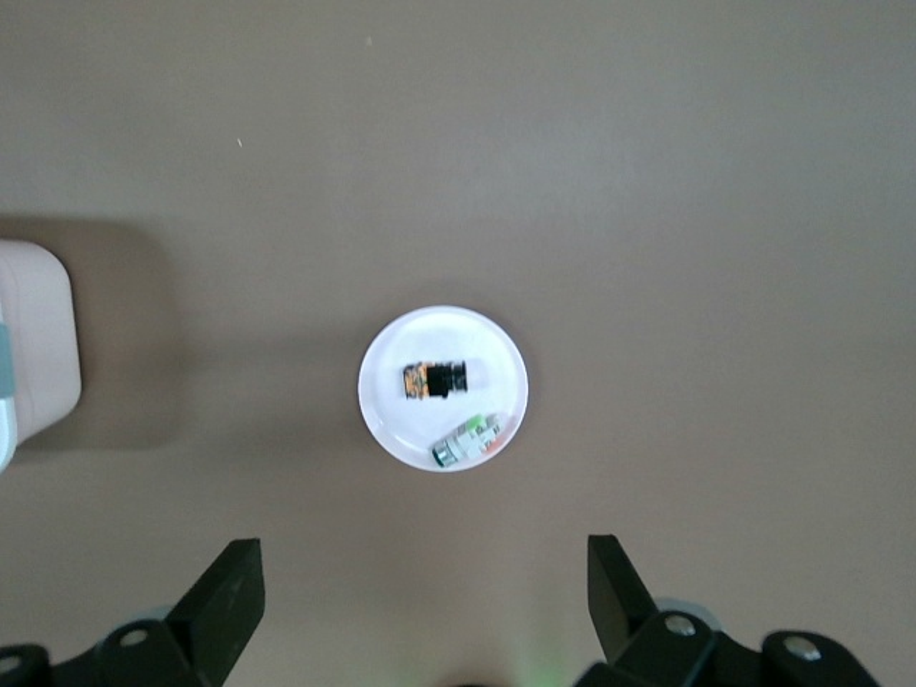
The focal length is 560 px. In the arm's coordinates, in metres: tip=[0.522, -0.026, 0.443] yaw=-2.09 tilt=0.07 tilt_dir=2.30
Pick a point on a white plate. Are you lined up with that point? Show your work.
White plate: pixel (440, 332)
Going straight down, the gripper lands at: (455, 327)
Error right in the picture ~ -0.018 m
Error up in the picture ~ -0.005 m
Picture right, in the arm's axes = (cos(yaw), sin(yaw)) = (cos(-2.09), sin(-2.09)) = (-0.496, -0.868)
Picture up, in the arm's axes = (-sin(yaw), cos(yaw)) = (0.868, -0.496)
Move = error right * picture right + error up * picture up = -0.018 * (-0.496, -0.868) + (-0.005) * (0.868, -0.496) = (0.005, 0.018) m
Goal = tip + move = (0.522, -0.026) + (0.005, 0.018) = (0.527, -0.008) m
Length of the move = sqrt(0.005**2 + 0.018**2) = 0.019 m
Lined up (within 0.02 m)? 0.019 < 0.02, so yes
